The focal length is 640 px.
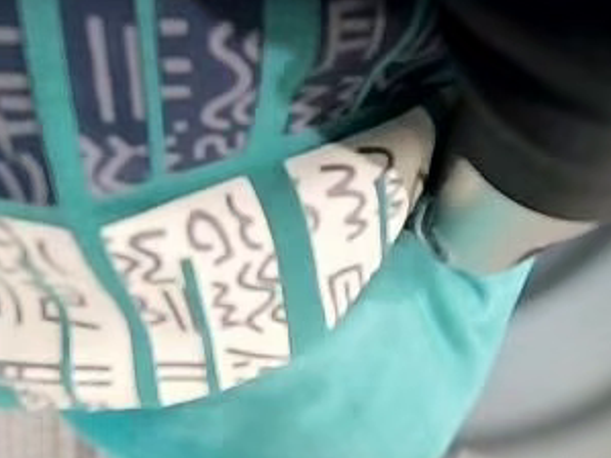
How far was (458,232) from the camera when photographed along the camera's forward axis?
8.9cm

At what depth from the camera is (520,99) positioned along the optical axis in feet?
0.214

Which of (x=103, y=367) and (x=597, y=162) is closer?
(x=597, y=162)

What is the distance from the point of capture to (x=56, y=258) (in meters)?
0.083

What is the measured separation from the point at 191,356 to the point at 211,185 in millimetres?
28

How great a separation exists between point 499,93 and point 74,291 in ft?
0.196

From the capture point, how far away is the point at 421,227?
0.096m

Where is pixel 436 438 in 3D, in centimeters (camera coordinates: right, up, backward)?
(2.4, -3.8, -12.2)

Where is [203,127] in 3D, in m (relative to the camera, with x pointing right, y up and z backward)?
(-0.011, 0.011, -0.069)

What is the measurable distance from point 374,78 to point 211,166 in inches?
0.83

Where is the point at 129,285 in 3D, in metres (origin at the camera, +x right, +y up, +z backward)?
(-0.023, -0.007, -0.085)

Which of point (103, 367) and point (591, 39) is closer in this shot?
point (591, 39)

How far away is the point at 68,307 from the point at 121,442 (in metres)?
0.033

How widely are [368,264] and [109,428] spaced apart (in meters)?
0.053

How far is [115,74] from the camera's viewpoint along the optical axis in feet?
0.219

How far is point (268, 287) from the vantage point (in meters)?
0.085

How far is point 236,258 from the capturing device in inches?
3.23

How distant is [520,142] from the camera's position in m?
0.070

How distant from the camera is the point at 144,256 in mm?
82

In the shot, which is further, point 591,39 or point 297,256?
point 297,256
